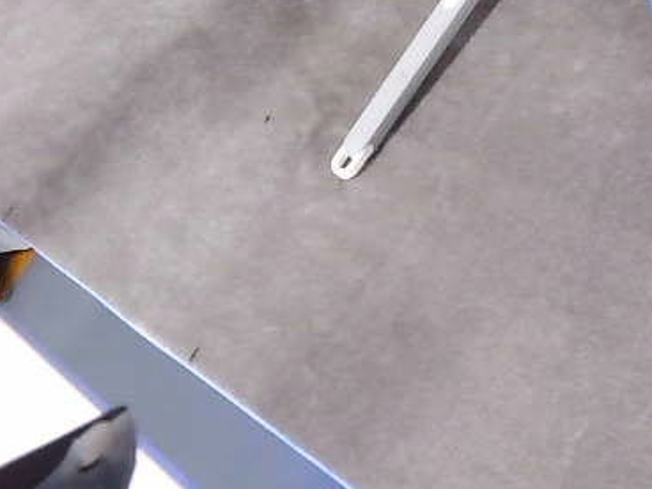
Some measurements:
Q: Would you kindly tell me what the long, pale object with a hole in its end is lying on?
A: A mottled grey surface
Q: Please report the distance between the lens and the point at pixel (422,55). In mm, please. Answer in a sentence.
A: The camera is separated from the point at pixel (422,55) by 453 mm.
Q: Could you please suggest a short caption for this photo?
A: Pale bar on a grey surface
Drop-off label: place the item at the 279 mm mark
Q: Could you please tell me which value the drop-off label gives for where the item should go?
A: The label says the item should go at the 279 mm mark.
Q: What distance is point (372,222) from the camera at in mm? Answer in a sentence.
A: Point (372,222) has a depth from the camera of 443 mm.
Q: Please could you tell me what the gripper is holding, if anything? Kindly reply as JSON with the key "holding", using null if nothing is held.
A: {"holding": null}
